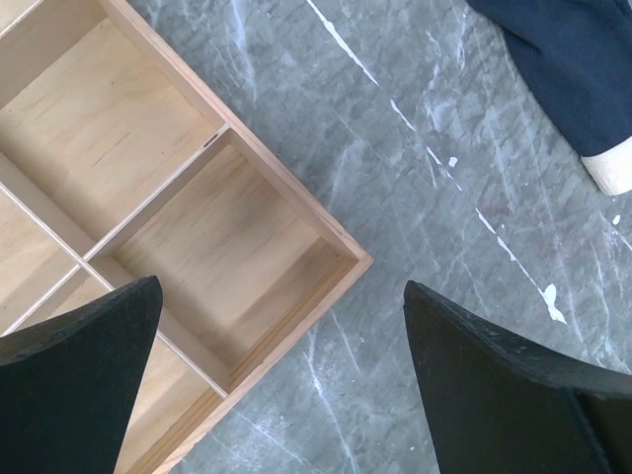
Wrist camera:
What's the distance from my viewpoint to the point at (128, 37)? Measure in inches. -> Around 10 inches
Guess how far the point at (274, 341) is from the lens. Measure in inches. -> Around 10 inches
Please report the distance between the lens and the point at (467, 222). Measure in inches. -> Around 12 inches
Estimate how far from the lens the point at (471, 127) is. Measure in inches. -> Around 12 inches
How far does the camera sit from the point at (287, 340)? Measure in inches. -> Around 9 inches
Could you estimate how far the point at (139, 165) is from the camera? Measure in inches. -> Around 10 inches
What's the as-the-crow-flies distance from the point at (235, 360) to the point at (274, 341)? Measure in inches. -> Around 2 inches
